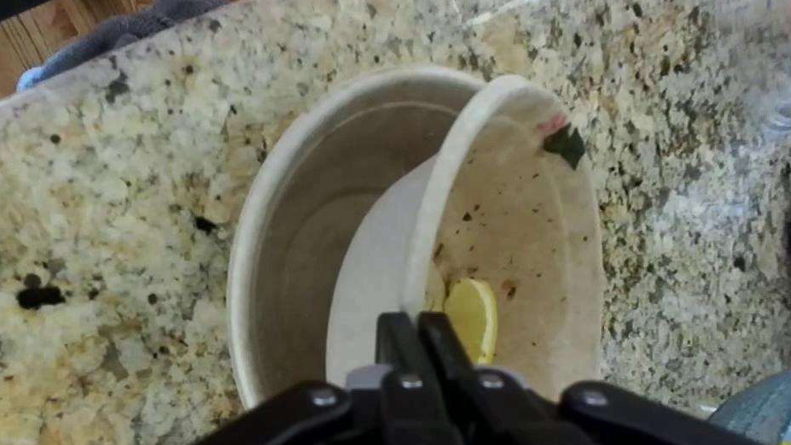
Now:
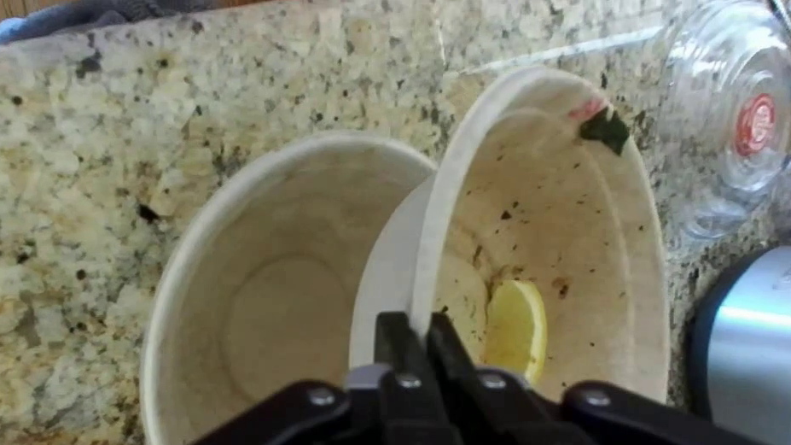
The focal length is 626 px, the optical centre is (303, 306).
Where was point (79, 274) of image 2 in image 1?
[151, 298]
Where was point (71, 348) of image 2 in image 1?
[158, 373]
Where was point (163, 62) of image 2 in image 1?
[188, 69]
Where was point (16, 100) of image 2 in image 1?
[54, 138]
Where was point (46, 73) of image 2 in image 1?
[77, 106]
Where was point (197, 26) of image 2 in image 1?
[214, 25]
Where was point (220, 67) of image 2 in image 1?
[245, 60]
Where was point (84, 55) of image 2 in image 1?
[110, 79]
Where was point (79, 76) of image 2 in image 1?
[110, 101]
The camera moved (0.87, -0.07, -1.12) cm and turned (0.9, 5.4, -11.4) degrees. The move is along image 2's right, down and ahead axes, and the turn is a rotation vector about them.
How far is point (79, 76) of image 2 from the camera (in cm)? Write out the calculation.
In image 1: (110, 101)
Lens distortion: small
Without the rotation = (110, 101) rotated by (-0.9, -5.4, 11.4) degrees = (90, 65)
Parallax in x = 90 − 79 = 11 px
Pixels from centre = 90 − 303 = -213 px
Depth = (focal length × move right − pixels from centre × move ahead) ÷ parallax = (626 × 0.87 − (-213) × (-1.12)) ÷ 11 = (544.62 − 238.56) ÷ 11 = 306.06 ÷ 11 = 27.8 cm
